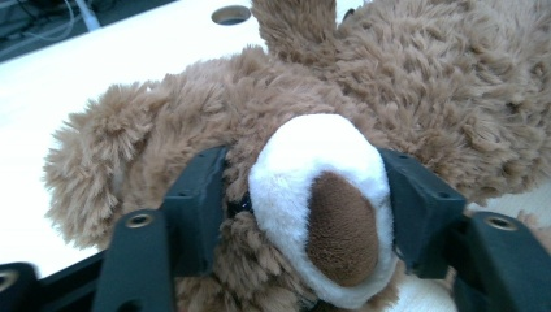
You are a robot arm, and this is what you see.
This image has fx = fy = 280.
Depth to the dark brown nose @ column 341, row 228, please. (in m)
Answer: About 0.078 m.
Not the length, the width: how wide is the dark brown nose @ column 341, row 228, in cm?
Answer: About 1.9 cm.
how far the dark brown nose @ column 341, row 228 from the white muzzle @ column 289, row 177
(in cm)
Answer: About 2.4 cm.
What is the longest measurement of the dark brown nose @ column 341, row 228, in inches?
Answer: About 1.2 in.
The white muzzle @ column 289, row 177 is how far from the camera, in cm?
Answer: About 9.2 cm.
